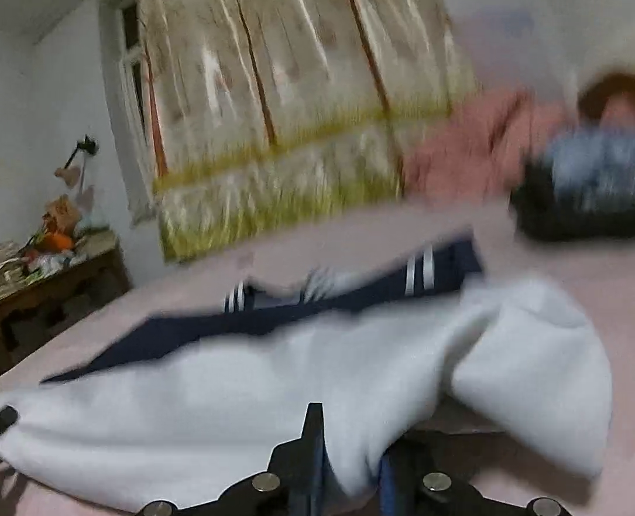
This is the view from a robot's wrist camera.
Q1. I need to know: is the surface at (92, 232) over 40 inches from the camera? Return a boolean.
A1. true

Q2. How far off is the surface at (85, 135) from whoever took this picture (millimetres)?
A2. roughly 1740 millimetres

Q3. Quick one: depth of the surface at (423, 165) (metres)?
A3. roughly 1.261 metres

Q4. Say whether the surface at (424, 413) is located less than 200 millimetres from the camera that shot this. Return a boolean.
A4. true

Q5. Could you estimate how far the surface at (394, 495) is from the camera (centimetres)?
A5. roughly 6.6 centimetres

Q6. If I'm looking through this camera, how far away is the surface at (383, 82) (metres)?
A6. roughly 1.374 metres

